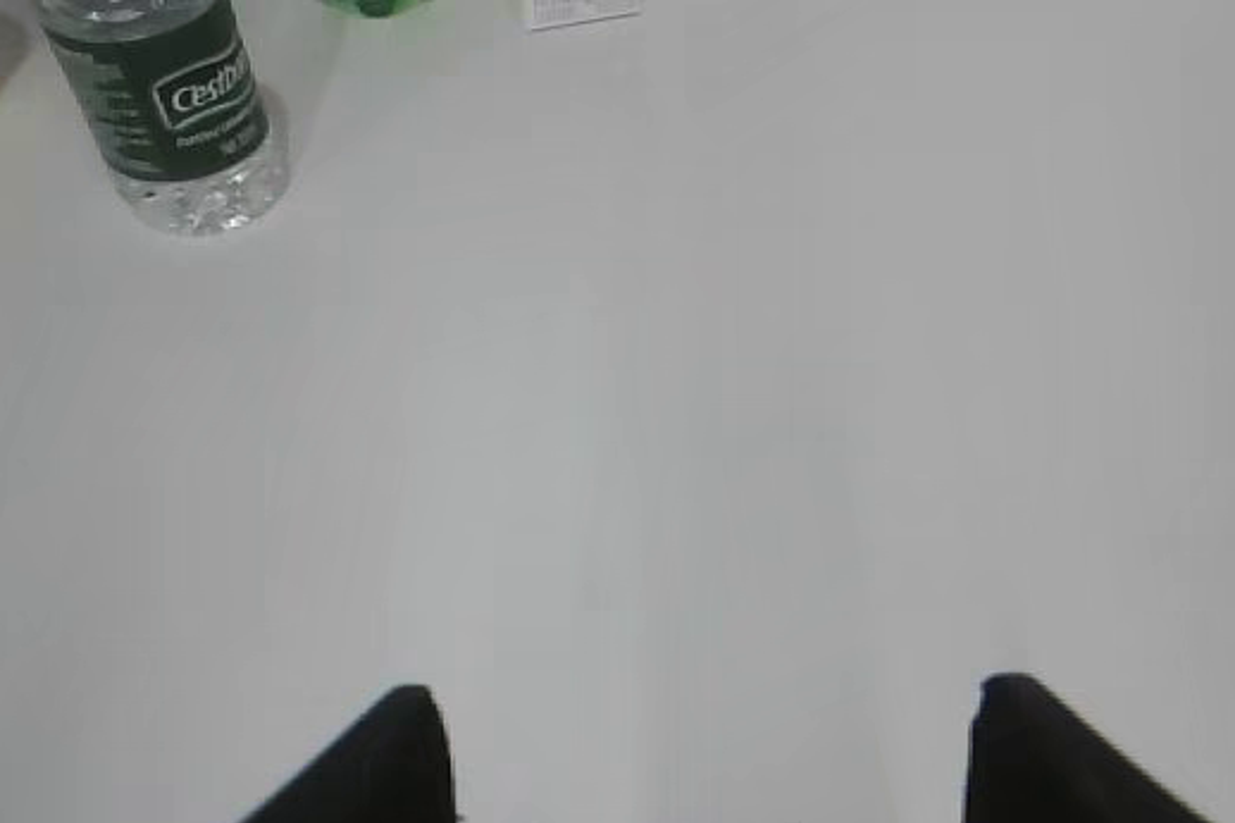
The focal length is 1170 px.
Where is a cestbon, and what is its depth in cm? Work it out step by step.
Location: (163, 115)
Edges: (91, 135), (250, 62)
Span in the image = sqrt((250 - 91)**2 + (135 - 62)**2) = 175 px
Actual span ~ 5.6 cm
Distance = focal length * actual span / span in the image = 1170 * 5.6 / 175 = 37.4 cm
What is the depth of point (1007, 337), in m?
0.40
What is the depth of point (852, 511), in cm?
35.4
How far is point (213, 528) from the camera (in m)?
0.35
